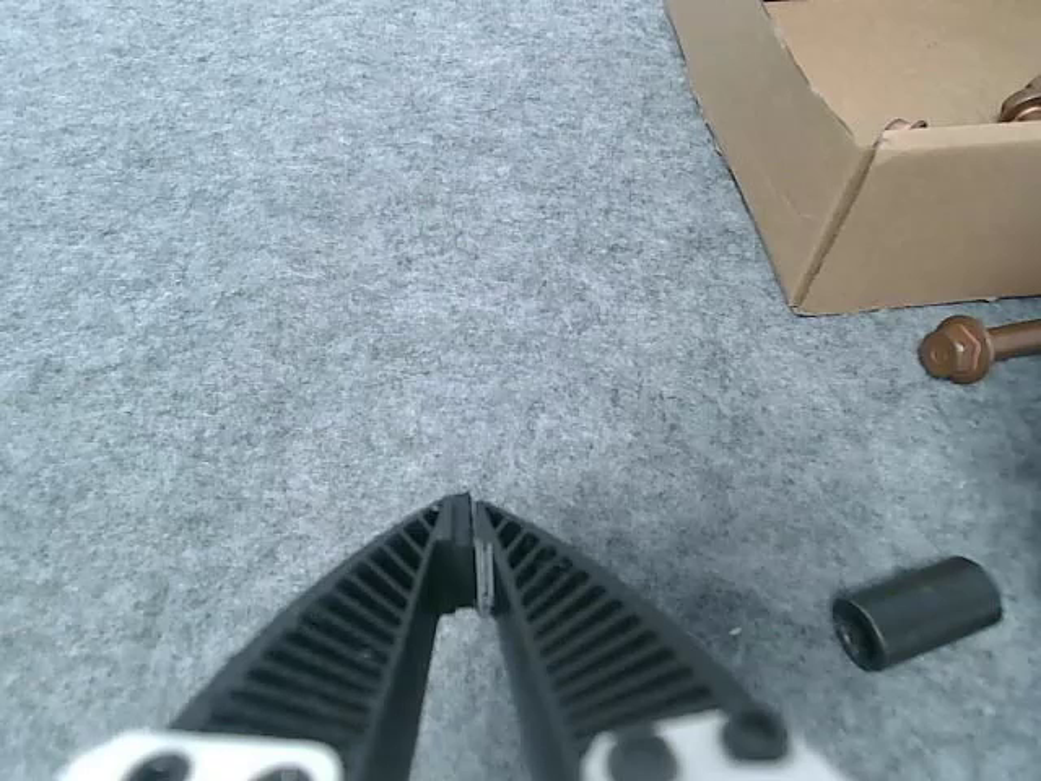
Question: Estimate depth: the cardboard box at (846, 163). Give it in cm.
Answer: approx. 19.8 cm

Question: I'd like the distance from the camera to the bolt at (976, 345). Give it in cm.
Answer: approx. 21.5 cm

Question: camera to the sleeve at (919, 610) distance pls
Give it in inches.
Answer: approx. 6.8 in

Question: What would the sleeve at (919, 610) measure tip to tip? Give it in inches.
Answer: approx. 1.5 in

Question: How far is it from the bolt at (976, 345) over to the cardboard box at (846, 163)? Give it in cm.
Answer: approx. 6.8 cm

